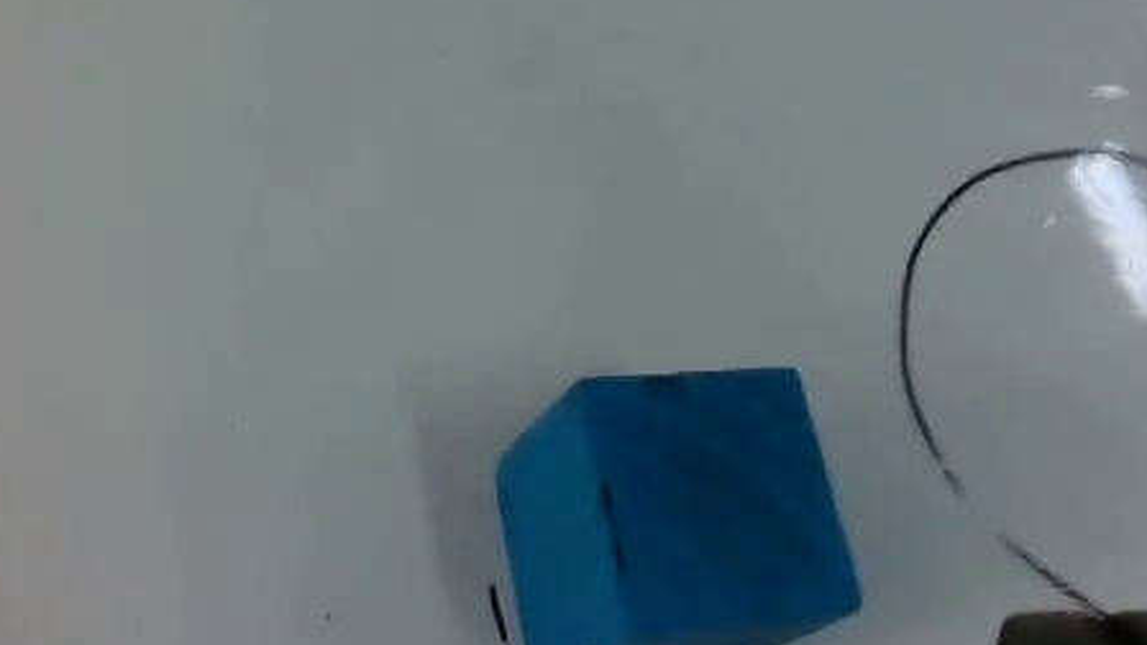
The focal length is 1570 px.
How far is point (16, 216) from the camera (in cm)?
33.8
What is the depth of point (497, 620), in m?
0.326
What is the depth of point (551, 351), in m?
0.361
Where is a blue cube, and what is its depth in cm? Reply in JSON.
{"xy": [669, 513], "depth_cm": 29.2}
